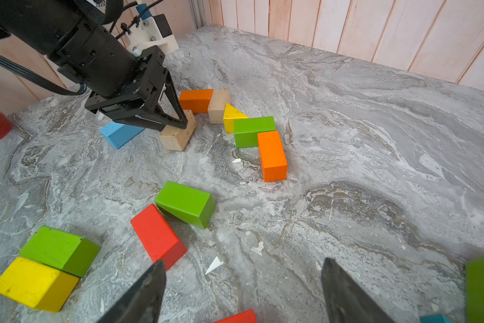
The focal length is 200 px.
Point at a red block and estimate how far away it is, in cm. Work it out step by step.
Pixel: (164, 246)
Endpoints: (139, 213), (175, 262)
Span in the image = sqrt((175 - 139)^2 + (262 - 213)^2) = 61 px
True span: about 6.2 cm
Distance from the camera = focal length * true span / span in the image = 200 * 6.2 / 61 = 20.3 cm
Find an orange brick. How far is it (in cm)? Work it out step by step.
Pixel: (273, 160)
Endpoints: (269, 131), (276, 180)
Span in the image = sqrt((276 - 269)^2 + (180 - 131)^2) = 49 px
True span: about 6.4 cm
Distance from the camera = focal length * true span / span in the image = 200 * 6.4 / 49 = 26.1 cm
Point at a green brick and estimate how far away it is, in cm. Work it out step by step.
Pixel: (67, 251)
Endpoints: (30, 239), (92, 261)
Span in the image = sqrt((92 - 30)^2 + (261 - 239)^2) = 66 px
True span: about 6.7 cm
Distance from the camera = focal length * true span / span in the image = 200 * 6.7 / 66 = 20.3 cm
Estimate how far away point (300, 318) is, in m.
0.17
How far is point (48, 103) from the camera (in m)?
0.45
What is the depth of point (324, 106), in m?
0.35
